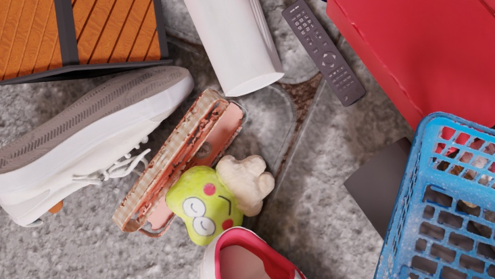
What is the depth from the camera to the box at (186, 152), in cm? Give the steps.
Edges: (230, 99), (130, 232)
True size across the view ≈ 18.8 cm
Size in pixels = √((230 - 130)² + (232 - 99)²) = 166 px
Focal length ≈ 620 px
Distance from the camera = focal length × true size / size in pixels = 620 × 18.8 / 166 = 70.2 cm
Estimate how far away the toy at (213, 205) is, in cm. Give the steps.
Edges: (172, 212), (264, 160)
True size across the view ≈ 11.7 cm
Size in pixels = √((264 - 172)² + (212 - 160)²) = 106 px
Distance from the camera = focal length × true size / size in pixels = 620 × 11.7 / 106 = 68.4 cm
